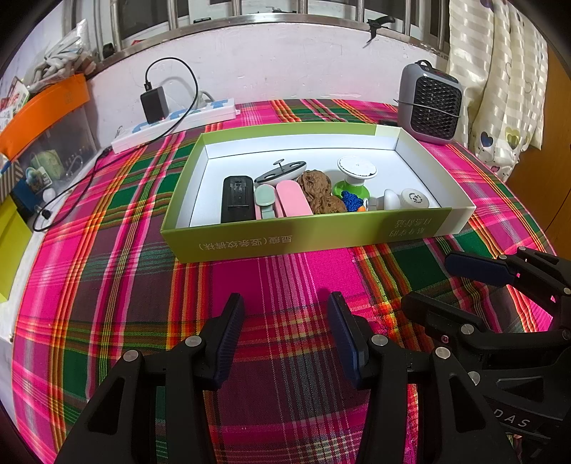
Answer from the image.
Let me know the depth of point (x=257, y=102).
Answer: Approx. 408 millimetres
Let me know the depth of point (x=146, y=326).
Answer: Approx. 115 millimetres
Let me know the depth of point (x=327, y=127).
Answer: Approx. 217 millimetres
